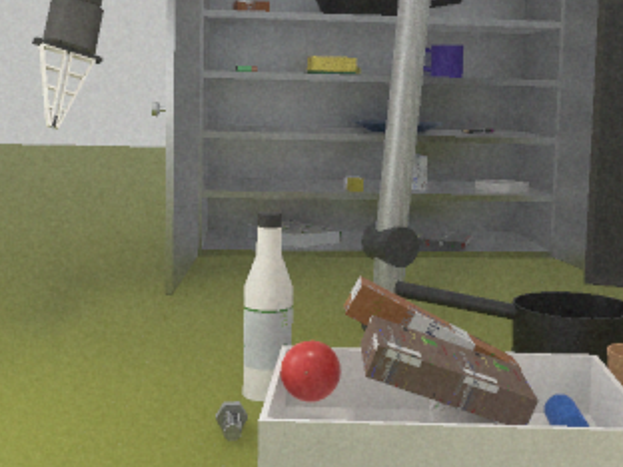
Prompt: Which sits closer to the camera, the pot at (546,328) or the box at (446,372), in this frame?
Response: I'd say the box.

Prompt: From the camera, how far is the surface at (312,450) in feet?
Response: About 3.1 feet.

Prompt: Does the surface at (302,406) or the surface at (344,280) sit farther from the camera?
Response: The more distant is the surface at (344,280).

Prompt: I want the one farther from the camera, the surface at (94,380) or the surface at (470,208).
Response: Probably the surface at (470,208).

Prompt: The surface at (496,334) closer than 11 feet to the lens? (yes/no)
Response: Yes

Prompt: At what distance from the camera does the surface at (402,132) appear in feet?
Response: It's roughly 5.0 feet from the lens.

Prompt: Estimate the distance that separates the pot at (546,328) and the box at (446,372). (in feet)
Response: 1.2 feet

